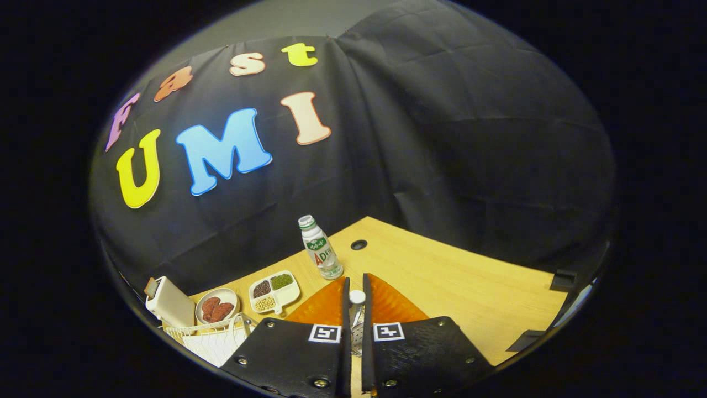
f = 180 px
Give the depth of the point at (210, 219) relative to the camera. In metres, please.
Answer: Approximately 0.526 m.
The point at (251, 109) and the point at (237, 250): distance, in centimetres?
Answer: Approximately 68.1 cm.
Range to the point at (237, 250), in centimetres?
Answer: Approximately 60.2 cm.
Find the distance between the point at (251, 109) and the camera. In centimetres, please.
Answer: Approximately 56.0 cm.
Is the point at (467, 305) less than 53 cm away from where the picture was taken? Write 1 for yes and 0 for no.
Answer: 1
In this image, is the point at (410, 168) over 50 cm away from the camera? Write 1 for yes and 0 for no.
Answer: 1
